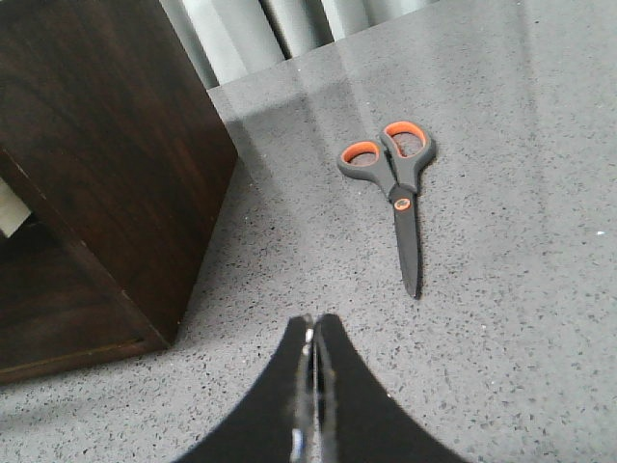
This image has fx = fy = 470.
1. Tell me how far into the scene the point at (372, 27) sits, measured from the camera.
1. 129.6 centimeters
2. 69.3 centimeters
2
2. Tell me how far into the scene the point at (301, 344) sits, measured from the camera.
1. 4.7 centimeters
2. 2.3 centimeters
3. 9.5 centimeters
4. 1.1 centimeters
3
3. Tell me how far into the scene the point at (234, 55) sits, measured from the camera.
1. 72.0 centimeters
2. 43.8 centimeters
1
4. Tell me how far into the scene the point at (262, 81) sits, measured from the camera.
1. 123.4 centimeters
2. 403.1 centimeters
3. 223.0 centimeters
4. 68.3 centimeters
4
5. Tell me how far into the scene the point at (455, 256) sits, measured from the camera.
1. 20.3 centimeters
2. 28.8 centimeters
2
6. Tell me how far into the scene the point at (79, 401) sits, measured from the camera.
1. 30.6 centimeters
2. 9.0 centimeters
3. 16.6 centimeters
1
